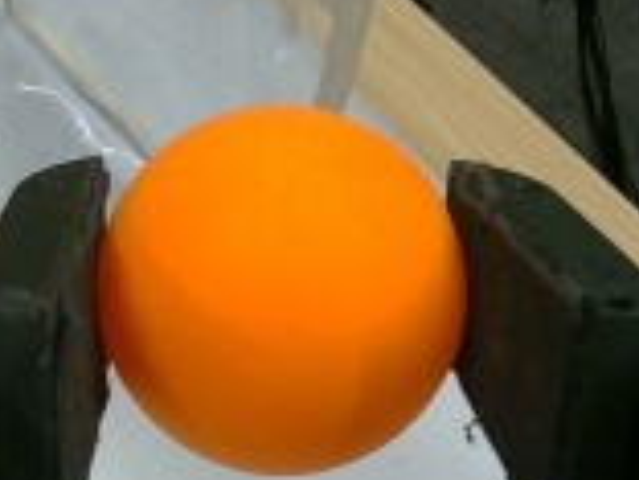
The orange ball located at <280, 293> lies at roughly 7.5 centimeters from the camera.
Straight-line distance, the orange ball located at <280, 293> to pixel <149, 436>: 27.3 centimeters.
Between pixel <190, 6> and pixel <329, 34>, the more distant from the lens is pixel <190, 6>.
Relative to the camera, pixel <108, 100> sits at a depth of 41.1 centimeters.
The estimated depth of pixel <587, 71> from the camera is 148.0 centimeters.
